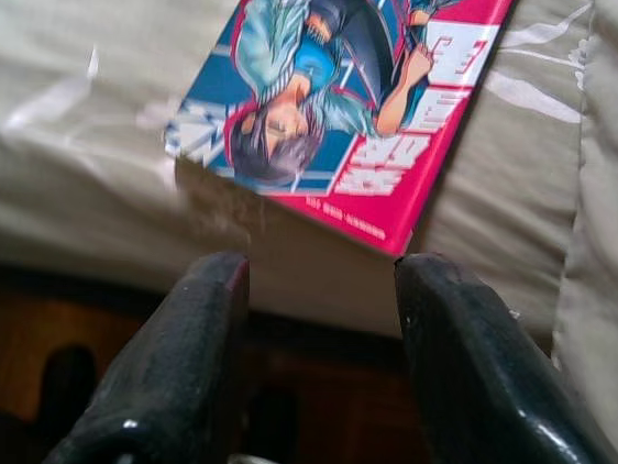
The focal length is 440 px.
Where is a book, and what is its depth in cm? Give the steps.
Location: (324, 102)
Opposite edges: (230, 19), (461, 119)
Span in pixels = sqrt((461 - 230)^2 + (119 - 19)^2) = 252 px
Actual span: about 14.5 cm
Depth = focal length * actual span / span in pixels = 440 * 14.5 / 252 = 25.3 cm
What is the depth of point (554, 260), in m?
0.232
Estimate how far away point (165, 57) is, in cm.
25.4
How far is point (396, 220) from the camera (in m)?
0.235
